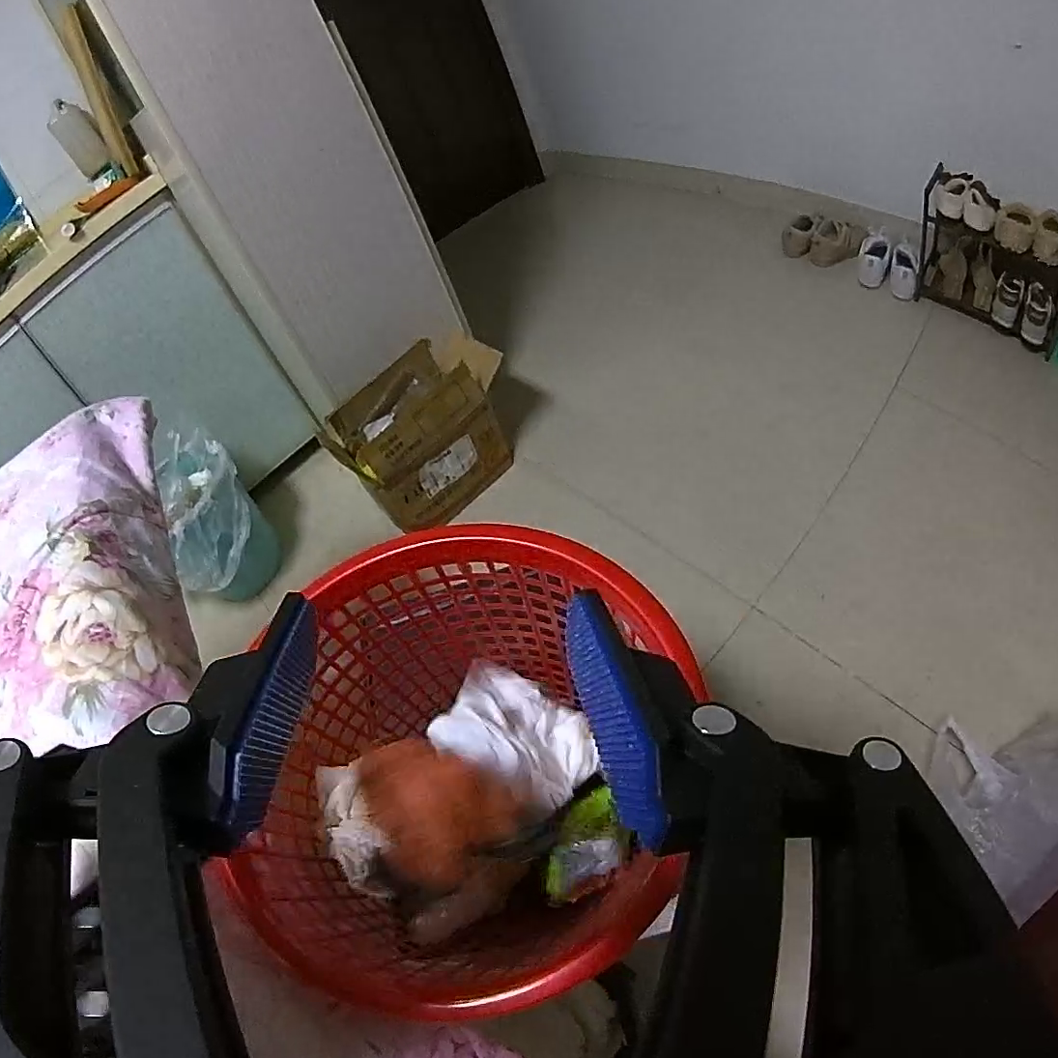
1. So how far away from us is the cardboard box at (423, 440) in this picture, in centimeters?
105 centimeters
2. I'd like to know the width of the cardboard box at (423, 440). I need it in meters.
0.31 meters
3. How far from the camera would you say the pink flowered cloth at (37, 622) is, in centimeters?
30 centimeters
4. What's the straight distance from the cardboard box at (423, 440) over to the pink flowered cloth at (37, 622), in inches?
31 inches
